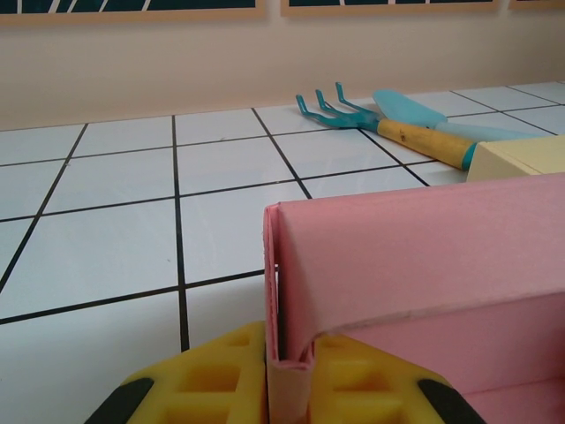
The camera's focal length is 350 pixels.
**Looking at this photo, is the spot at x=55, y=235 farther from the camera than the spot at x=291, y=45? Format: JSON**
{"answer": false}

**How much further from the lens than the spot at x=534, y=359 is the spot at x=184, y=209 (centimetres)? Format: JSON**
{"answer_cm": 13.0}

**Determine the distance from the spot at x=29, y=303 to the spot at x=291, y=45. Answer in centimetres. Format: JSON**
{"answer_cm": 41.2}

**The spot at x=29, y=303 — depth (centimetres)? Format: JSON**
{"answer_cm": 18.5}

